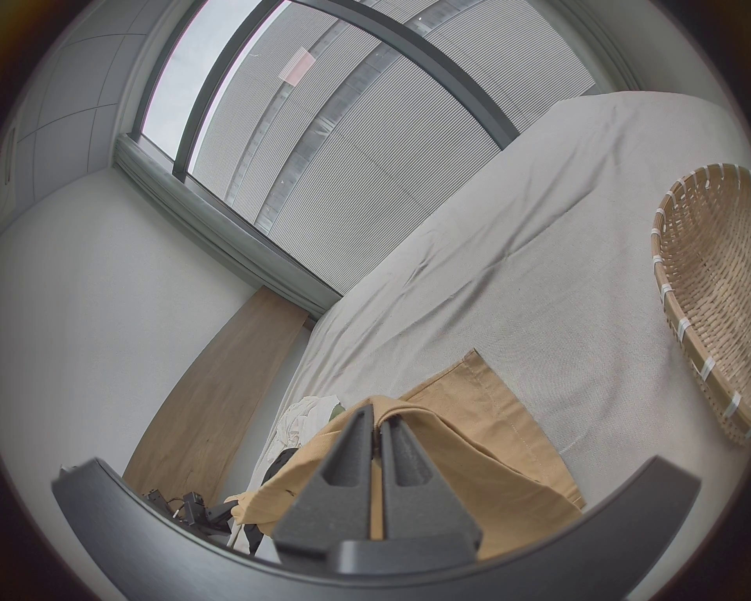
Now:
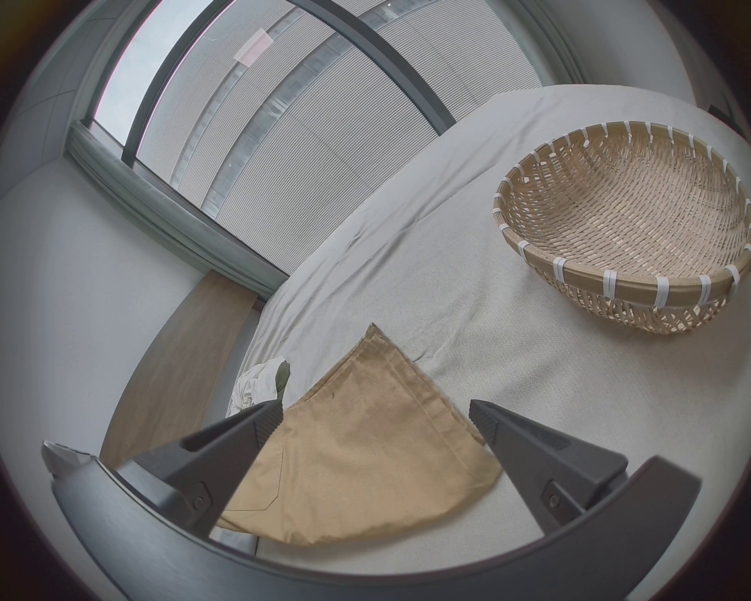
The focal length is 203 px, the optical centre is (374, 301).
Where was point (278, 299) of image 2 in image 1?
[330, 322]
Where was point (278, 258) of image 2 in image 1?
[331, 277]
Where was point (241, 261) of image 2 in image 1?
[293, 279]
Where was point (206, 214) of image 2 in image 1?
[259, 230]
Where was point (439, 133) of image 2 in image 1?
[501, 147]
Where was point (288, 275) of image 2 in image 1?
[341, 295]
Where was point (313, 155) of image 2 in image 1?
[368, 172]
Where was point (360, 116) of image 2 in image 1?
[416, 129]
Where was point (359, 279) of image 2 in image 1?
[435, 324]
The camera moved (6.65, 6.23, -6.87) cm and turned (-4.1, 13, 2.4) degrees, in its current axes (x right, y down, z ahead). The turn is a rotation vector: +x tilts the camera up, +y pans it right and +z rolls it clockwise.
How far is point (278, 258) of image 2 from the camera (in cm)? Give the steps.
Same point in image 1: (331, 277)
Lens distortion: small
With the camera's turn undone = (331, 277) rotated by (4.1, -13, -2.4) degrees = (277, 263)
Parallax in y = 263 - 258 = 5 px, too small to triangulate
Estimated depth ≈ 131.6 cm
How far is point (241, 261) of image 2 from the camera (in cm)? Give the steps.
Same point in image 1: (293, 279)
Lens distortion: too large to triangulate
Estimated depth ≈ 115.4 cm
